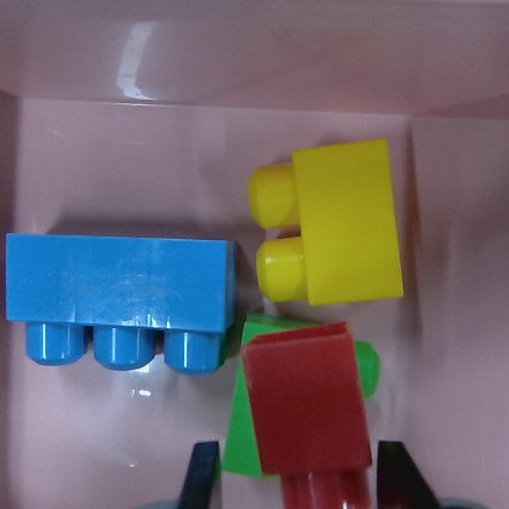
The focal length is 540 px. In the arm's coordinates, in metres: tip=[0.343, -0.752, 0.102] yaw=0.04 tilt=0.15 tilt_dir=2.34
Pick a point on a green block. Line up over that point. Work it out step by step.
Green block: pixel (241, 451)
Going straight down, the gripper lands at: (298, 472)
Gap right in the picture ≈ -0.026 m
Gap up in the picture ≈ -0.013 m, ignoring height (the point only appears above the landing spot because of the viewpoint)
Picture right, in the arm's axes = (cos(yaw), sin(yaw)) = (cos(0.04), sin(0.04)) = (0.999, 0.040)
Picture up, in the arm's axes = (-sin(yaw), cos(yaw)) = (-0.040, 0.999)
Move = gap right · picture right + gap up · picture up = -0.026 · (0.999, 0.040) + (-0.013) · (-0.040, 0.999) = (-0.025, -0.014) m
Target = tip + move = (0.343, -0.752) + (-0.025, -0.014) = (0.318, -0.766) m
Length of the move = √((-0.025)² + (-0.014)²) = 0.029 m
Lined up before the move (within 0.02 m)? 0.029 ≥ 0.02, so no
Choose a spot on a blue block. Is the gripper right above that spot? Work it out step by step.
Blue block: pixel (129, 289)
Going straight down, the gripper lands at: (298, 472)
Gap right in the picture ≈ -0.071 m
Gap up in the picture ≈ 0.055 m
Picture right, in the arm's axes = (cos(yaw), sin(yaw)) = (cos(0.04), sin(0.04)) = (0.999, 0.040)
Picture up, in the arm's axes = (-sin(yaw), cos(yaw)) = (-0.040, 0.999)
Move = gap right · picture right + gap up · picture up = -0.071 · (0.999, 0.040) + 0.055 · (-0.040, 0.999) = (-0.073, 0.052) m
Target = tip + move = (0.343, -0.752) + (-0.073, 0.052) = (0.270, -0.700) m
Length of the move = √((-0.073)² + 0.052²) = 0.090 m
Lined up (within 0.02 m)? 0.090 ≥ 0.02, so no
